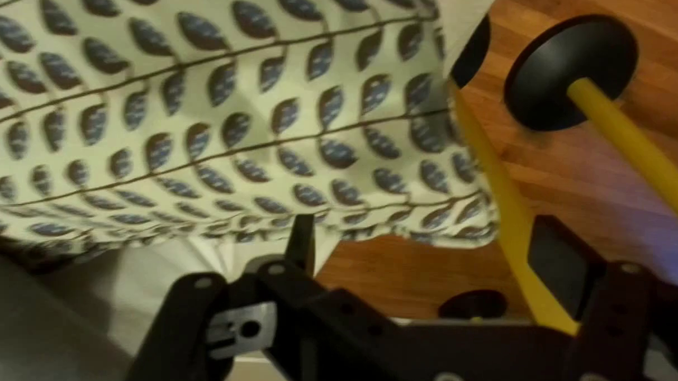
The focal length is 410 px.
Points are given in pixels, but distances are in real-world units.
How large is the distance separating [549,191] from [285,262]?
153.5 centimetres

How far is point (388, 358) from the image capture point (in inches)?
2.94

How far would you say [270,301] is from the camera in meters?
0.110

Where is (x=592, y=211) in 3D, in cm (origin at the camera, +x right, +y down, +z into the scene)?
(96.9, 8.0, 156.3)

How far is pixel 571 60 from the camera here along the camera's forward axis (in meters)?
1.061

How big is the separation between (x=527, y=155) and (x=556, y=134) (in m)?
0.104

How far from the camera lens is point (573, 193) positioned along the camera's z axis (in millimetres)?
1478

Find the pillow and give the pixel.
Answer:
[233,114]

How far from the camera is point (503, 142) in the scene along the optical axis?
1.270 m

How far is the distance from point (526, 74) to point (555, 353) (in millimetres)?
1140

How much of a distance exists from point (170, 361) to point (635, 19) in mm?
1320

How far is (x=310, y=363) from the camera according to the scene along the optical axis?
9.9cm

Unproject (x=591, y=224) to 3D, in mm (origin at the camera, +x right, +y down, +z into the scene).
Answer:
(1005, 137, 1625)

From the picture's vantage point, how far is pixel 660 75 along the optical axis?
115.8cm

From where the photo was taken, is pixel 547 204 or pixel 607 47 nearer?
pixel 607 47

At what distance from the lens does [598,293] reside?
98mm

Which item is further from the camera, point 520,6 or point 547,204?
point 547,204

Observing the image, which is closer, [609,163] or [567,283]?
[567,283]
